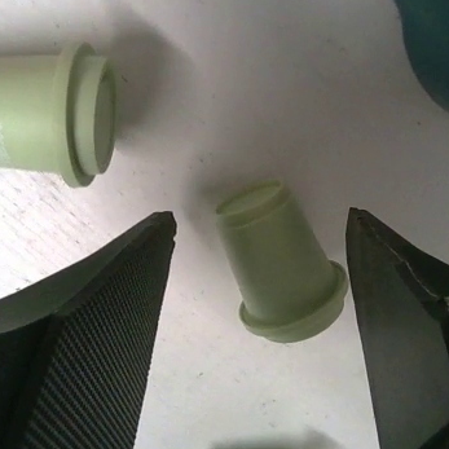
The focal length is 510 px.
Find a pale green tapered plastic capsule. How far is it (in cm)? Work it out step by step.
Location: (291, 289)
Endpoints: (240, 288), (315, 238)
Size in the image = √((315 − 240)² + (288 − 238)²) = 90 px
Physical size ≈ 2.7 cm
Depth = focal length × physical size / size in the image = 510 × 2.7 / 90 = 15.3 cm
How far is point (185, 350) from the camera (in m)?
0.18
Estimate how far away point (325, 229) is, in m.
0.18
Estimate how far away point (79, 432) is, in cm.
7.8
